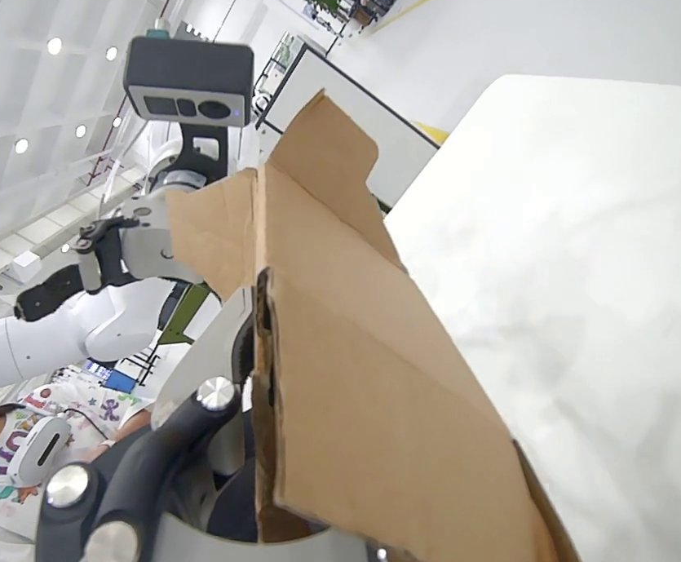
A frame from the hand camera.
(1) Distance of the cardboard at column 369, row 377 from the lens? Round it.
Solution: 0.08 metres.
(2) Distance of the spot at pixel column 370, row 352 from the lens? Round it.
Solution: 0.09 metres.
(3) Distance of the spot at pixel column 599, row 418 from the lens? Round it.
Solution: 0.23 metres.
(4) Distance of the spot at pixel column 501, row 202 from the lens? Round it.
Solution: 0.39 metres.
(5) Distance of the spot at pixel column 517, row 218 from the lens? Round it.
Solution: 0.37 metres.
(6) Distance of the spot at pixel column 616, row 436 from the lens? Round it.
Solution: 0.22 metres.
